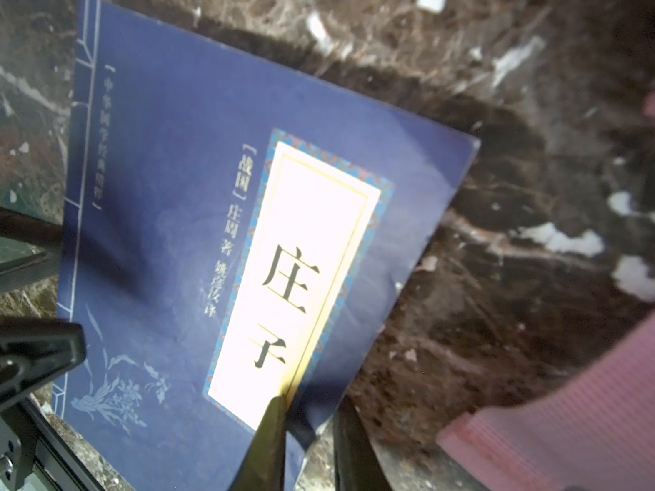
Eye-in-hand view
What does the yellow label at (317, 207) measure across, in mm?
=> 29 mm
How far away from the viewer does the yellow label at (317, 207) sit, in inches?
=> 3.0 in
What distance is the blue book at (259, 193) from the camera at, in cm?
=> 8.1 cm
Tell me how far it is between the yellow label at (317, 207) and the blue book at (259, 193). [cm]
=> 1.8 cm
